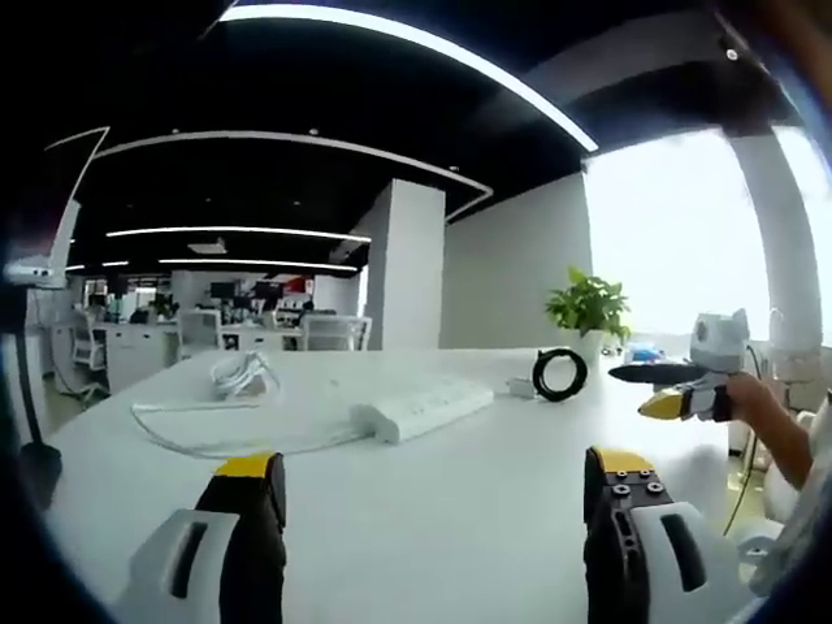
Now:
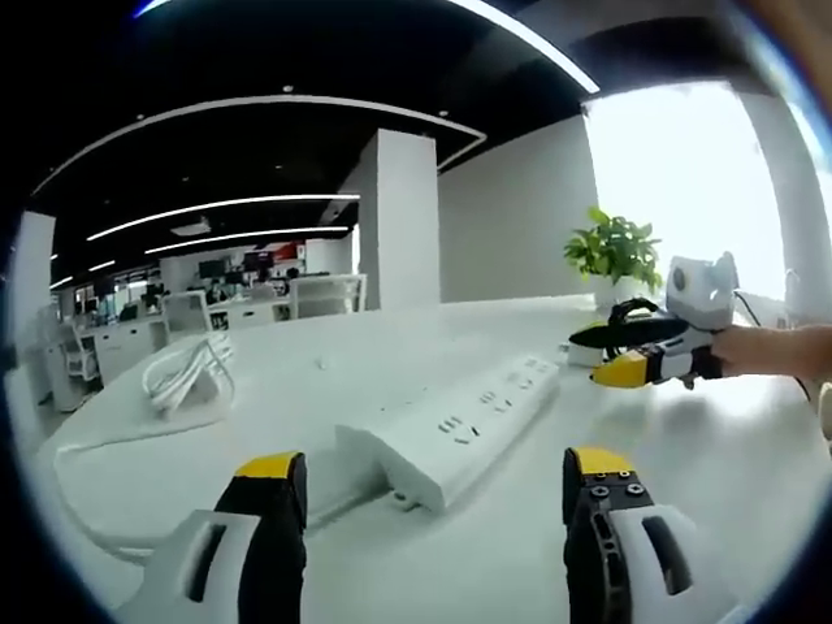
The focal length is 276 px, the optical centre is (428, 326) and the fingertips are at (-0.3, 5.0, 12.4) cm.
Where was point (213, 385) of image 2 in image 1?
[263, 384]
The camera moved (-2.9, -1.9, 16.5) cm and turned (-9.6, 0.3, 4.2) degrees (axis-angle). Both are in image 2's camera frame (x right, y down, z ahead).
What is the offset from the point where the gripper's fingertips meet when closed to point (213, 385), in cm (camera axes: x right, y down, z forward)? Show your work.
In image 1: (263, 384)
Lens distortion: too large to triangulate
Depth ~ 21.5 cm
Right of the camera ~ -22.1 cm
Down from the camera ~ 6.1 cm
From the fingertips = (right, down, depth) - fingertips = (-22.1, 6.1, 21.5) - (-0.3, 5.0, 12.4) = (-21.8, 1.1, 9.1) cm
Would the fingertips close on that exact spot? no
